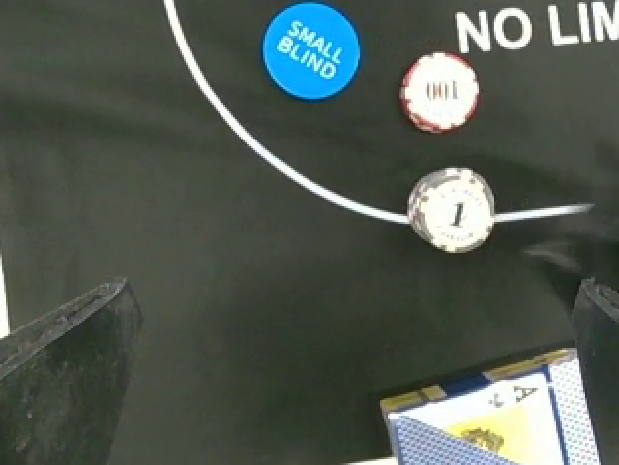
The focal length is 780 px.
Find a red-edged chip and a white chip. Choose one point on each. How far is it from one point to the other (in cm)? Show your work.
Red-edged chip: pixel (440, 92), depth ≈ 41.2 cm
White chip: pixel (451, 208), depth ≈ 39.9 cm
Offset across the image ≈ 6.2 cm
Depth offset = 41.2 − 39.9 = 1.3 cm
Straight-line distance = √(offset across the image² + depth offset²) = √(6.2² + 1.3²) = 6.3 cm
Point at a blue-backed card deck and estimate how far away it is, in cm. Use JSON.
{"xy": [495, 436], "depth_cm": 40.6}
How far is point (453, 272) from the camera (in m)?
0.42
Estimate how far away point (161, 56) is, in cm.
39.5
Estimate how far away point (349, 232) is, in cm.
41.3
